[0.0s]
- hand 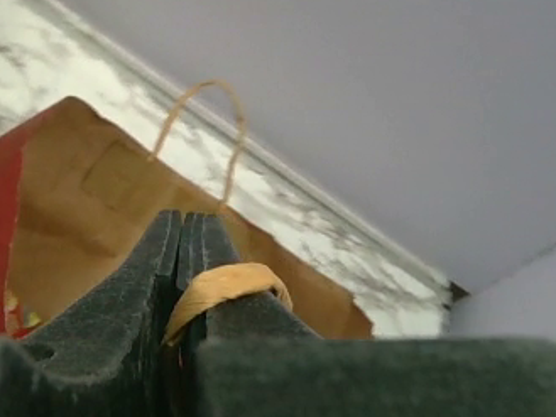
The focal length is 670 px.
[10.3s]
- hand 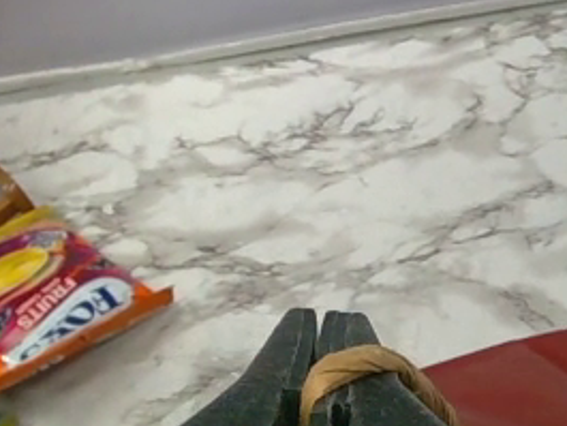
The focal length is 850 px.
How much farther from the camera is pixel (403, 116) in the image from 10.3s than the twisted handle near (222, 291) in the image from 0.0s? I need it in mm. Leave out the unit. 569
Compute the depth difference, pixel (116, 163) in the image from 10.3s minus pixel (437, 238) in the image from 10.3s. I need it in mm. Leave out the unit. 124
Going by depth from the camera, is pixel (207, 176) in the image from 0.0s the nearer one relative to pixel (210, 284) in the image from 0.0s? no
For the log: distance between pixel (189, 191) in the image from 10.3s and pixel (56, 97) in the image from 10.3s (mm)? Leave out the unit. 192
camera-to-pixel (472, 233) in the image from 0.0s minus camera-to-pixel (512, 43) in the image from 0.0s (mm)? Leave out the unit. 170
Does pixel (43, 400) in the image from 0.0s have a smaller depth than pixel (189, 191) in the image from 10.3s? yes
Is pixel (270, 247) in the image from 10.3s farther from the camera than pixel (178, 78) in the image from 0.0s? no
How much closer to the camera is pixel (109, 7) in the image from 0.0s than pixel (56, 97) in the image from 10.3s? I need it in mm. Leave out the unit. 102
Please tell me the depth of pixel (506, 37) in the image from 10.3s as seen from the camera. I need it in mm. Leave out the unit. 693
